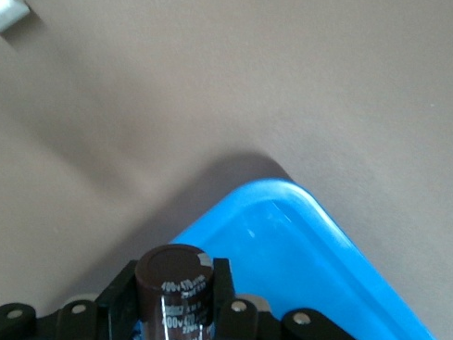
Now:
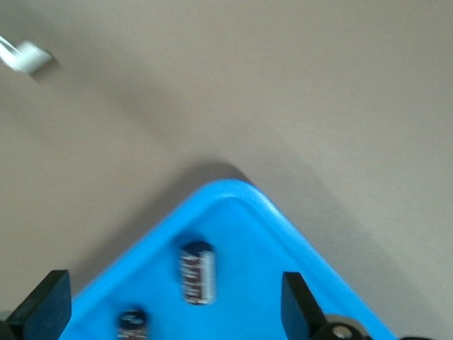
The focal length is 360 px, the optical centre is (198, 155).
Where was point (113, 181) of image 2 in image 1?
[115, 175]
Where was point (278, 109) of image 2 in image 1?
[326, 87]
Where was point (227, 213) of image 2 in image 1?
[256, 214]
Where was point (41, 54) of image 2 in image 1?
[16, 7]
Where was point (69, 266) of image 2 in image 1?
[61, 277]
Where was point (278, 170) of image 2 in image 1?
[321, 162]
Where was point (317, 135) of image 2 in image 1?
[371, 120]
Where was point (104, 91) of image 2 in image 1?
[103, 59]
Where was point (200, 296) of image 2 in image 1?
hidden
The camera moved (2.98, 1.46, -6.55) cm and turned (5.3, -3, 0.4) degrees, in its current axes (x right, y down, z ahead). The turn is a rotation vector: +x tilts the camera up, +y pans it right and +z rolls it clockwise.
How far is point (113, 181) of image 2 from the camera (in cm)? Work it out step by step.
Match in image 1: (115, 175)
Lens distortion: small
Corrected for the turn = (115, 175) rotated by (-5.3, 3, -0.4) degrees = (134, 209)
Parallax in y = 209 - 181 = 28 px
Pixels from centre = 209 - 155 = 54 px
Depth = (focal length * move down - pixels from centre * move ahead) / parallax = (360 * 1.46 - 54 * (-6.55)) / 28 = (525.6 - (-353.7)) / 28 = 879.3 / 28 = 31.4 cm
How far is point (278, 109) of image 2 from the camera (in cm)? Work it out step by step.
Match in image 1: (326, 87)
Lens distortion: small
Corrected for the turn = (326, 87) rotated by (-5.3, 3, -0.4) degrees = (345, 119)
Parallax in x = 345 - 278 = 67 px
Pixels from centre = 345 - 198 = 147 px
Depth = (focal length * move right - pixels from centre * move ahead) / parallax = (360 * 2.98 - 147 * (-6.55)) / 67 = (1072.8 - (-962.85)) / 67 = 2035.65 / 67 = 30.4 cm
